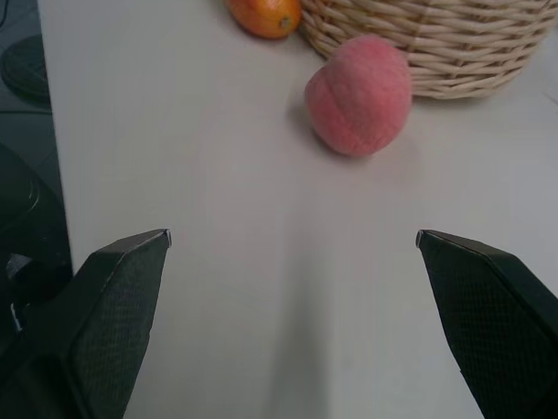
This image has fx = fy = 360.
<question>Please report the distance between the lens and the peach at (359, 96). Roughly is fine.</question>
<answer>193 millimeters</answer>
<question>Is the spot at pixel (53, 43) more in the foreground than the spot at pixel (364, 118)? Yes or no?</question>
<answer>No</answer>
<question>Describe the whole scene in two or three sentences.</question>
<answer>A pinkish-red, fuzzy peach sits on a pale tabletop beside a light wicker basket. An orange fruit is partly visible at the top edge, and two dark gripper fingers reach in from the lower left and lower right. Past the left edge of the table is a dark area with some black objects.</answer>
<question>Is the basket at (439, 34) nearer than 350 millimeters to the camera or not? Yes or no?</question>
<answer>Yes</answer>
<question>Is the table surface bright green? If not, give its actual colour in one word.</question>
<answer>White</answer>
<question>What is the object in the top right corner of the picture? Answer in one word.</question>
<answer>Basket</answer>
